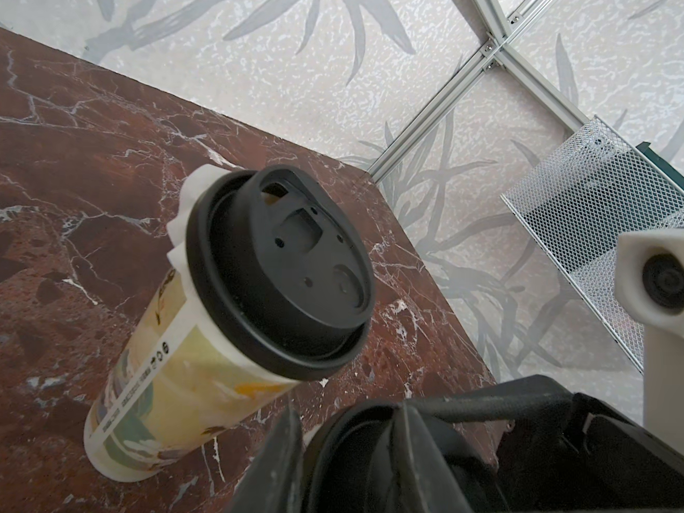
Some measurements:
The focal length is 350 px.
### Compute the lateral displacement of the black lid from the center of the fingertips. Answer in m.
left: 0.022

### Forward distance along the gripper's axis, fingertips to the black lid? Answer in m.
0.040

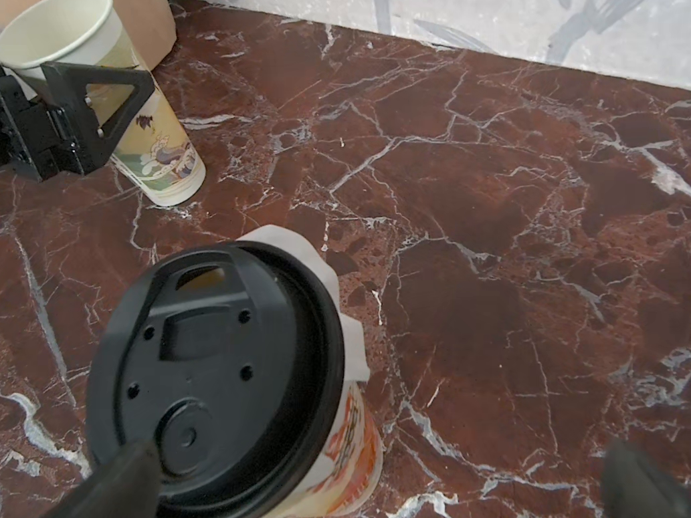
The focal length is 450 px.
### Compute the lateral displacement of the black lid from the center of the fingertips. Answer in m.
left: 0.050

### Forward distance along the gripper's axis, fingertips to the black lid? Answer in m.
0.043

